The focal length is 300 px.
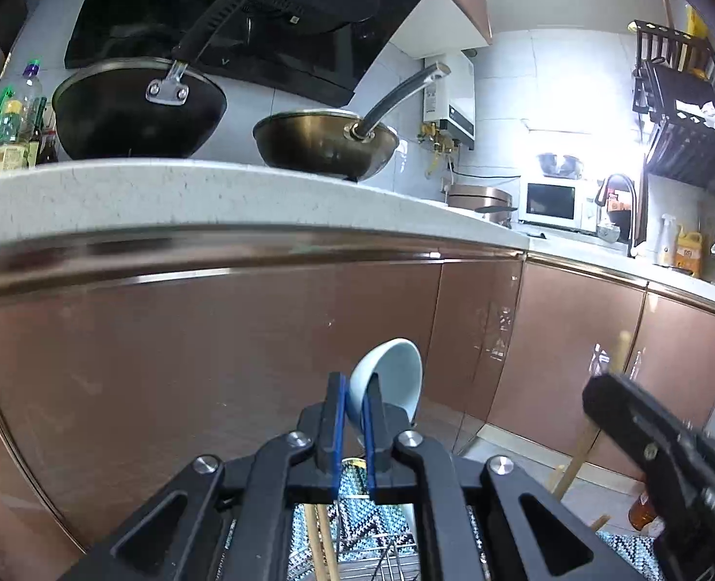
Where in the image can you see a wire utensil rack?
(392, 578)

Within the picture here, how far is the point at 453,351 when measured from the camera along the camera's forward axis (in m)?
0.568

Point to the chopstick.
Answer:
[619,354]

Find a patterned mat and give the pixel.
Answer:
(372,515)

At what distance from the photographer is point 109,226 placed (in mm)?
139

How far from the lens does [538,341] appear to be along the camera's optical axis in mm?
859

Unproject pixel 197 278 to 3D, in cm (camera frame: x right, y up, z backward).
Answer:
(-11.9, 1.0, -20.0)

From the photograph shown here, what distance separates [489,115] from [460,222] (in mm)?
1378

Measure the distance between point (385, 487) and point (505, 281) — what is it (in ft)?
2.624

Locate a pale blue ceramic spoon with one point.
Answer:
(392,373)

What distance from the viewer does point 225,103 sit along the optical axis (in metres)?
0.380

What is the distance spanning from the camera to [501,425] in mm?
966

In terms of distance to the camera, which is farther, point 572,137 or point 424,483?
point 572,137

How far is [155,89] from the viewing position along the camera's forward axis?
0.240m

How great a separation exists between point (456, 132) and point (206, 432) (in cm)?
150.1

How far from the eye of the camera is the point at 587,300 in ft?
2.409

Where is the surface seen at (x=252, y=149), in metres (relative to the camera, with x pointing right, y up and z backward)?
(-0.296, 0.403, -0.746)

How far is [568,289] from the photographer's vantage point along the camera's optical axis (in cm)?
77.9

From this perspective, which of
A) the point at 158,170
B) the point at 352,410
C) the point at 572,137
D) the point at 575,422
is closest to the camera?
the point at 352,410

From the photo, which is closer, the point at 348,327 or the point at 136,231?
the point at 136,231

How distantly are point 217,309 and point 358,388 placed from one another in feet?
0.513
